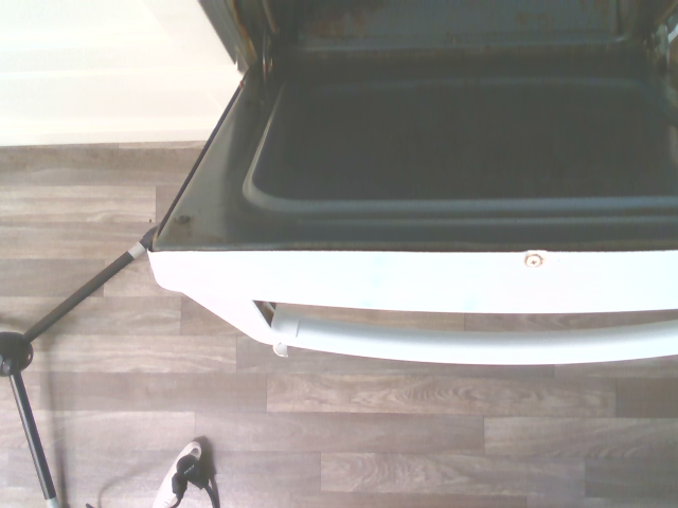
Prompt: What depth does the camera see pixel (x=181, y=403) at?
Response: 1086mm

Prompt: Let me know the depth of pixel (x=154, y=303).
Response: 1101mm

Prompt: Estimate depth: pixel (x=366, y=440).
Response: 1068mm

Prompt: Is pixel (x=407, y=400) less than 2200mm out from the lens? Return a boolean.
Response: True

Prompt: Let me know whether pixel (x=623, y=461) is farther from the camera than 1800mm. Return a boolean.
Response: False

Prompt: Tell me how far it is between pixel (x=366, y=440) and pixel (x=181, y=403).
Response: 315mm

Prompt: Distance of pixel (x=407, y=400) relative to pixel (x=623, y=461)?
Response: 360mm

